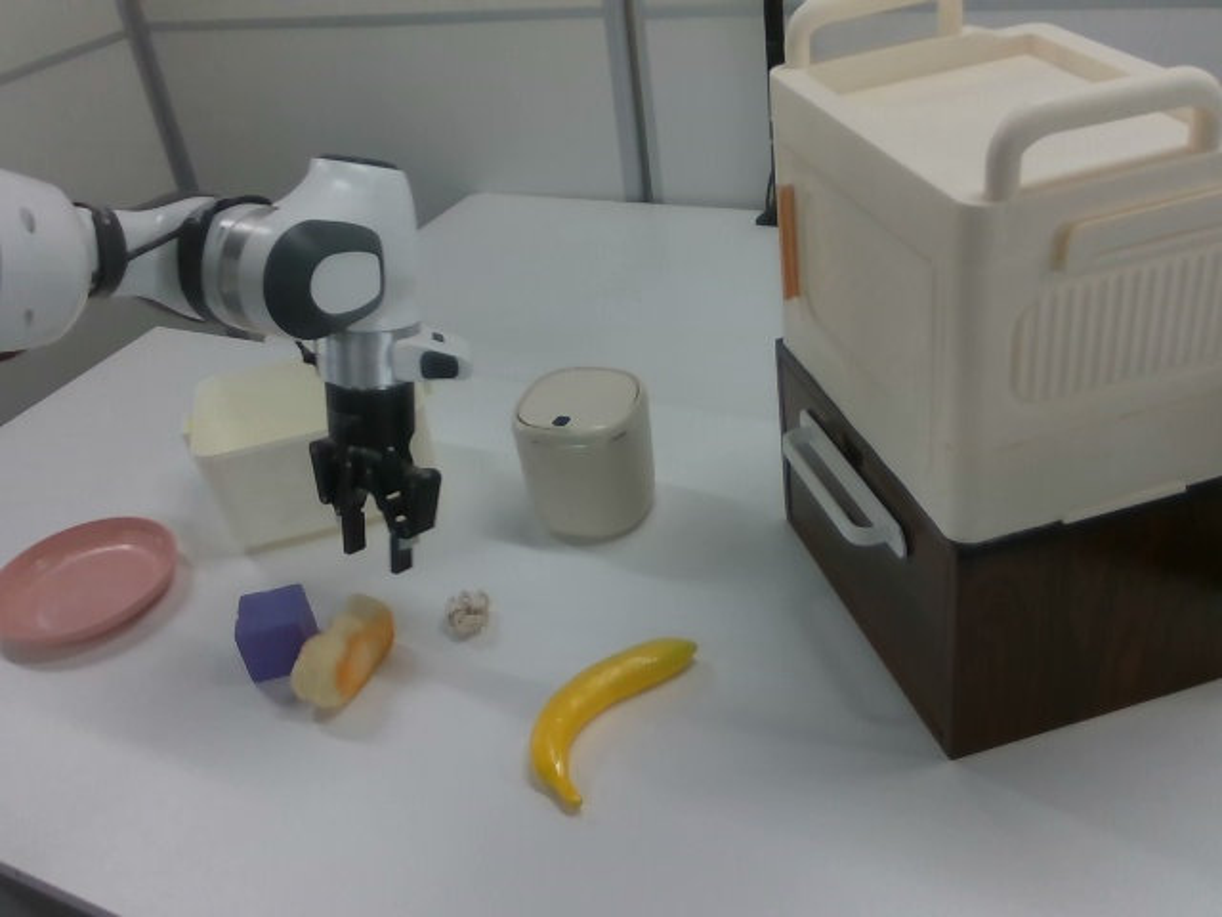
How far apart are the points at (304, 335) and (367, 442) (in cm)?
13.3
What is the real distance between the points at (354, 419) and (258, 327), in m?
0.129
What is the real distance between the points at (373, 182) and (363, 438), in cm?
21.1
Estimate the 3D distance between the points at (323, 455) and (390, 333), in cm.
16.3
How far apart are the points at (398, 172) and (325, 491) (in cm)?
30.2
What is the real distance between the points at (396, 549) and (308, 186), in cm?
32.1
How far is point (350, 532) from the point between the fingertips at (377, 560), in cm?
3.6
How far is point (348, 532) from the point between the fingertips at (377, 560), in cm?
3.7
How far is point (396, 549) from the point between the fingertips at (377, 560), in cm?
4.3
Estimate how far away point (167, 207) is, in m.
0.883
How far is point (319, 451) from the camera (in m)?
1.038
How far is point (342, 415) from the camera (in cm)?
96.5
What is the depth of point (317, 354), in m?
0.953
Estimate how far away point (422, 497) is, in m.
0.990
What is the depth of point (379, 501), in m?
0.999
